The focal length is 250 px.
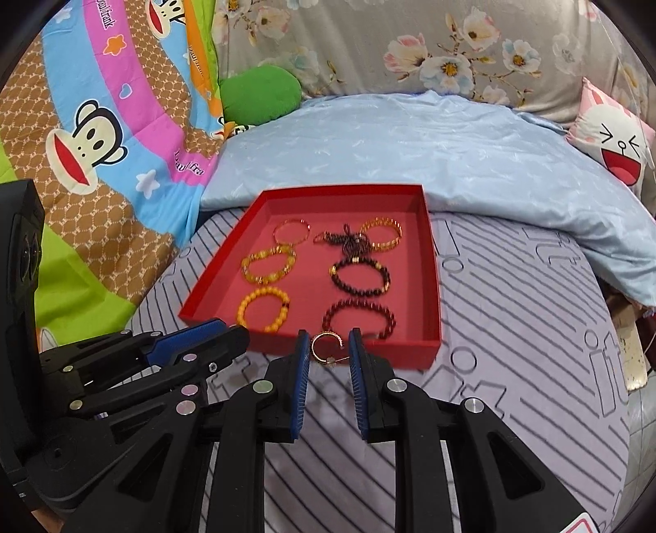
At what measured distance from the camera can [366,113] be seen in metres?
0.674

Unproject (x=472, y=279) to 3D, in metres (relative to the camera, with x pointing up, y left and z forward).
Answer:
(-0.004, -0.159, 0.252)

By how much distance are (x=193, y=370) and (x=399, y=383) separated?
80 millimetres

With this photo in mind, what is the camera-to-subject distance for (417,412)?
6.4 cm

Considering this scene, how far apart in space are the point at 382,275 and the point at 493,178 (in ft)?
0.900

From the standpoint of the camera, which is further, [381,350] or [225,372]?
[225,372]

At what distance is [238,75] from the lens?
75.4 cm

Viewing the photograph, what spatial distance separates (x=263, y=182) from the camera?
0.410 metres

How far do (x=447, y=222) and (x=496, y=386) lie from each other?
0.231 m

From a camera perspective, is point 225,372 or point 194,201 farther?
point 194,201

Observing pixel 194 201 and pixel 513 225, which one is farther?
pixel 194 201

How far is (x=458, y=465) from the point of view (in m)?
0.054

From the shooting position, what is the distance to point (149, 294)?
0.326 metres

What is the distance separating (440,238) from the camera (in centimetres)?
30.4

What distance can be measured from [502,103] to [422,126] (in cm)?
59.4

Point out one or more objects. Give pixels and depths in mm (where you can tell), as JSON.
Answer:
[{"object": "striped bedsheet", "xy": [513, 328], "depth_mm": 201}, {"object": "small gold hoop earring", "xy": [326, 349]}]

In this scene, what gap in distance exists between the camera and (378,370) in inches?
3.53

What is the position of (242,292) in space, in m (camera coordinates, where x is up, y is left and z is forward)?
(-0.020, 0.104, 0.294)
